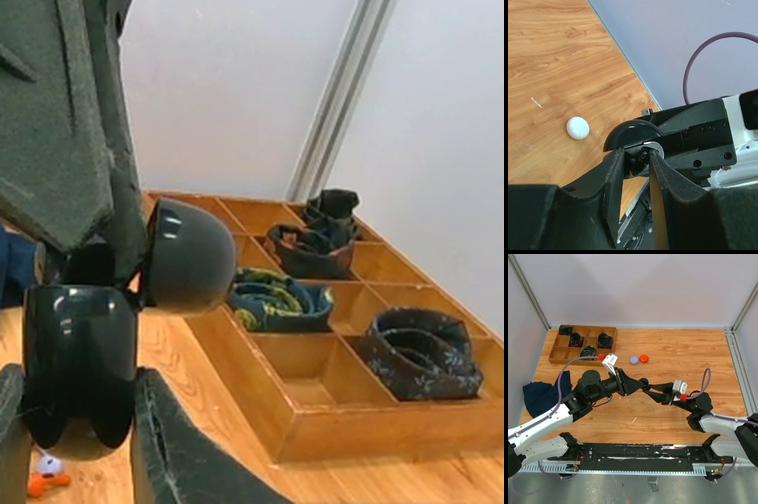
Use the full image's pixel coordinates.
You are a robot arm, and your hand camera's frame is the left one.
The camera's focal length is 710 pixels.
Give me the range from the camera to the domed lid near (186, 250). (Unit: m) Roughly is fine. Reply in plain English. Seen from the camera, the domed lid near (186, 250) lies at a depth of 0.12 m.
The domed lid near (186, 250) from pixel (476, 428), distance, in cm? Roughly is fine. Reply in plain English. The real-world distance between the domed lid near (186, 250) and pixel (476, 428) is approximately 51 cm.
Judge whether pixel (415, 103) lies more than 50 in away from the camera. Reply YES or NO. NO
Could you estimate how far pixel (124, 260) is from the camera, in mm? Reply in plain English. The camera sees pixel (124, 260) at a depth of 136 mm.
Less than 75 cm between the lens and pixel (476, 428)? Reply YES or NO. YES
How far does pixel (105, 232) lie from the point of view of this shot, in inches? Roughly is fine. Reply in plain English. Pixel (105, 232) is at a depth of 5 in.
